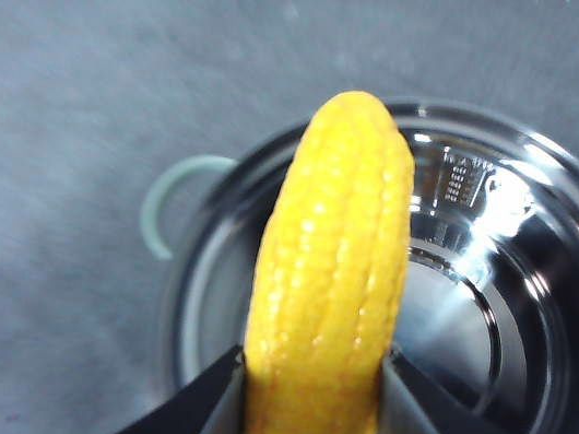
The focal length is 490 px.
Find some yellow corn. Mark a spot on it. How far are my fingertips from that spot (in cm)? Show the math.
Where the fingertips would meet: at (317, 355), depth ≈ 13.4 cm
Yellow corn: at (332, 257), depth ≈ 10.8 cm
Forward = object depth - fingertip depth = 10.8 - 13.4 = -2.6 cm
Right of the fingertips ≈ 0.3 cm
Down from the fingertips ≈ -2.7 cm
Distance = √(forward² + right² + down²) = √((-2.6)² + 0.3² + (-2.7)²) = 3.8 cm
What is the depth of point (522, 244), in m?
0.278
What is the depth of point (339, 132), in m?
0.115
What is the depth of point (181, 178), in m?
0.288
